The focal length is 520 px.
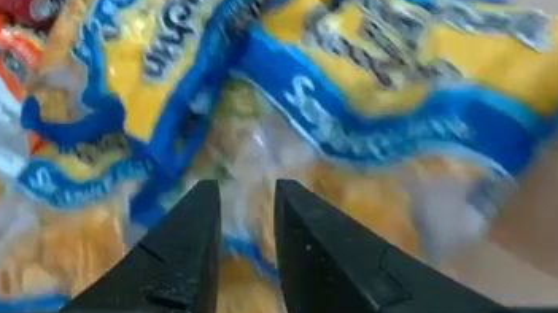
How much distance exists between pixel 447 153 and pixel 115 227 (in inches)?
4.37

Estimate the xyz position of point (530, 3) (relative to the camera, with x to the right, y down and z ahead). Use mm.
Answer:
(82, -50, 178)

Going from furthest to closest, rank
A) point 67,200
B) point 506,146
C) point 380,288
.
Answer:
point 67,200
point 506,146
point 380,288

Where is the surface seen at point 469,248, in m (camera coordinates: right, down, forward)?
(0.062, 0.030, 0.181)

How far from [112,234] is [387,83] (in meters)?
0.105

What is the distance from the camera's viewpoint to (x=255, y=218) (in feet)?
0.528

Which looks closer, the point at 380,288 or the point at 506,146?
the point at 380,288

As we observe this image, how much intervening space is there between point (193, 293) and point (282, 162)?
10.0cm

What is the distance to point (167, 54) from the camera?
188 mm

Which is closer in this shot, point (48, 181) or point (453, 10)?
point (453, 10)

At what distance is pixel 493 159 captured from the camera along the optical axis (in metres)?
0.141

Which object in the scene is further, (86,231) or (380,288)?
(86,231)

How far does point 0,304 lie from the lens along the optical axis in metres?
0.185

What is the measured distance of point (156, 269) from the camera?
6.7 cm

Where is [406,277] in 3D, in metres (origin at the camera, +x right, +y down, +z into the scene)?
(0.016, 0.015, 0.069)

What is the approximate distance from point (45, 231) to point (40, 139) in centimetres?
6.9

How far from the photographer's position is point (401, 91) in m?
0.150

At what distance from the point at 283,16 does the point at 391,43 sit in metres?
0.036

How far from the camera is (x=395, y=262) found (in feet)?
0.238

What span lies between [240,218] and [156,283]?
100 millimetres

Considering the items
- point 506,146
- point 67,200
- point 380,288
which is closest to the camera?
point 380,288

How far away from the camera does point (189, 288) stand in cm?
6.3

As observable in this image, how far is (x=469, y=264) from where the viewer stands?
181mm
